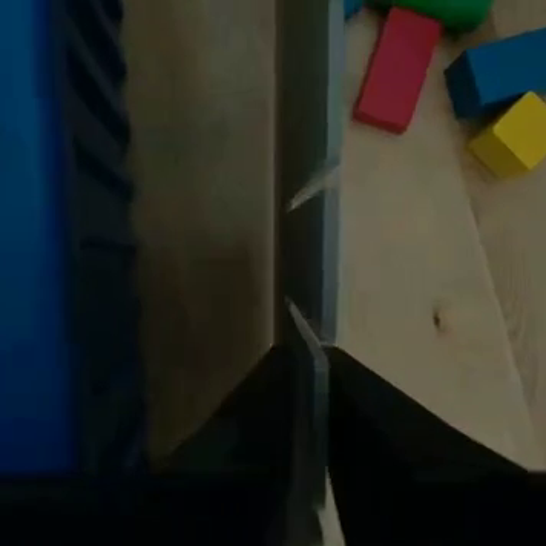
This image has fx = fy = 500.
| vertical gripper jog to the blue block at <536, 60> in wrist frame | 7.6 cm up |
| sideways offset of the blue block at <536, 60> from fingertips | 13.7 cm right |
| the blue block at <536, 60> forward separation from the jaw tips along the approach axis | 19.3 cm |
